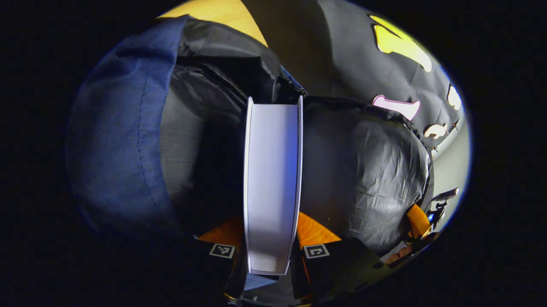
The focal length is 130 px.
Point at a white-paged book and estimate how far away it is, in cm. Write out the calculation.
Position in the image: (271, 170)
Edge pixels: (243, 185), (301, 186)
Span in the image = sqrt((301 - 243)**2 + (186 - 185)**2) = 58 px
Physical span ~ 3.8 cm
Depth = focal length * physical span / span in the image = 130 * 3.8 / 58 = 8.5 cm
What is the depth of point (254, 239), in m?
0.085
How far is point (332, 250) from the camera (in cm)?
5.7
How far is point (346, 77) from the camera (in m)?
0.326
